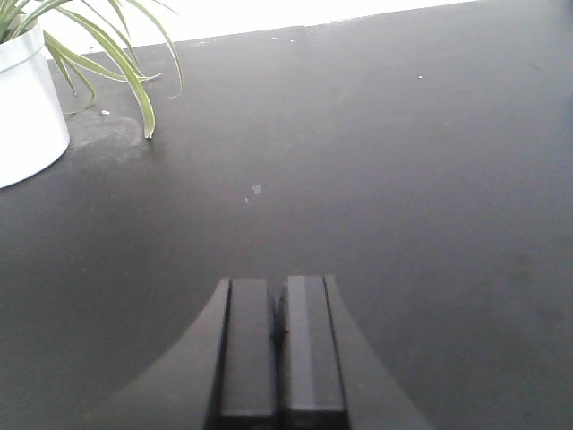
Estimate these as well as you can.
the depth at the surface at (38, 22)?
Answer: Roughly 440mm
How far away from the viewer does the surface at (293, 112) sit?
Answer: Roughly 508mm
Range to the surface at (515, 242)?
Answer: Roughly 303mm
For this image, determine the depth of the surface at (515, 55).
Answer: Roughly 543mm
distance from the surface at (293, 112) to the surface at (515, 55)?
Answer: Roughly 286mm
